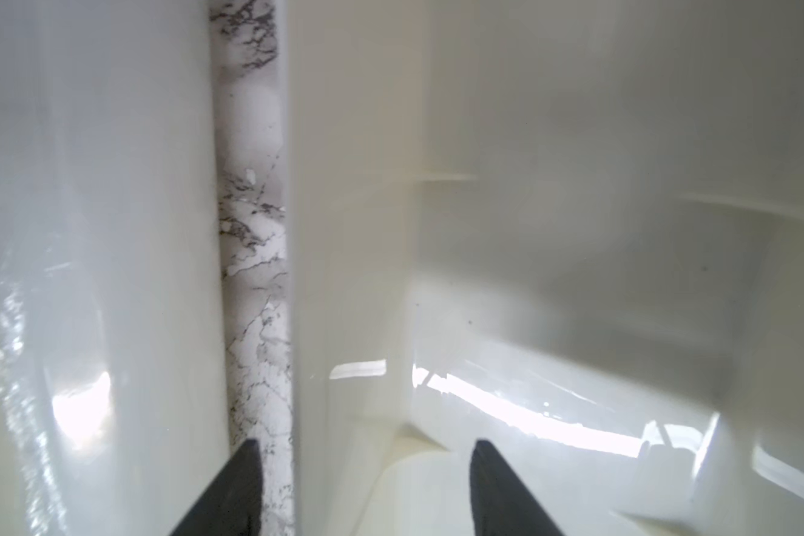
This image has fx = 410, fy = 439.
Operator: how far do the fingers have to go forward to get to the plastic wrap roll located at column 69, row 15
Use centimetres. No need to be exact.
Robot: 4 cm.
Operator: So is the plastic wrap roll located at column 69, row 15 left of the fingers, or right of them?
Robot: Left.
